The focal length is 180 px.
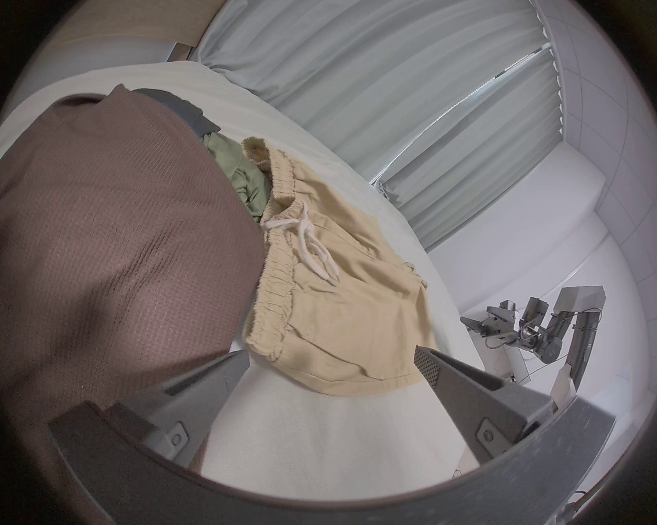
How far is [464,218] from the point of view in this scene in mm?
1720

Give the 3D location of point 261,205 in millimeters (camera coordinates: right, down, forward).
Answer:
(-77, -67, 194)

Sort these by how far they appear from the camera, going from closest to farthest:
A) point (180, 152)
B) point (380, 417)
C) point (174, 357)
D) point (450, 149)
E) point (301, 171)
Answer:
1. point (174, 357)
2. point (180, 152)
3. point (380, 417)
4. point (301, 171)
5. point (450, 149)

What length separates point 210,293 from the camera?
0.092 metres

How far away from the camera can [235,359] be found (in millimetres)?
78

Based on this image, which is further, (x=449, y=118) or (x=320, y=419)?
(x=449, y=118)

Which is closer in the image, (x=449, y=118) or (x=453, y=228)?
(x=449, y=118)

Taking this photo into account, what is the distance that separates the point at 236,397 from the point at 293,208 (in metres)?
0.180

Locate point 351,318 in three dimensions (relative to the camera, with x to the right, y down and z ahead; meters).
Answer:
(0.025, 0.059, 0.184)

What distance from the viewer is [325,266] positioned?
0.702 feet

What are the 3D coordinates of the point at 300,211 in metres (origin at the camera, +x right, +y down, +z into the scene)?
(-0.031, -0.059, 0.197)

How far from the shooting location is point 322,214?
24.1 cm

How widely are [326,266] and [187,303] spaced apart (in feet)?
0.514

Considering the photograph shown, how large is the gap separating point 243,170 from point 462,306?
8.002ft

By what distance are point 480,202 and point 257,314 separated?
93.65 inches

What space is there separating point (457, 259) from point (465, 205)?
2.154 ft

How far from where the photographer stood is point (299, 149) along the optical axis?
505 mm

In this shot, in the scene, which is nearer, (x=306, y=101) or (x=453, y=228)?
(x=306, y=101)

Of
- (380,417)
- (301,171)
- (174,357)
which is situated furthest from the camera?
(301,171)

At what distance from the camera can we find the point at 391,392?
18.9 centimetres

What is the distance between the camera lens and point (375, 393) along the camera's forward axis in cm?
17.2

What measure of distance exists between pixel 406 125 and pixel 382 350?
1.352 meters

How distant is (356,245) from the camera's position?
0.276m
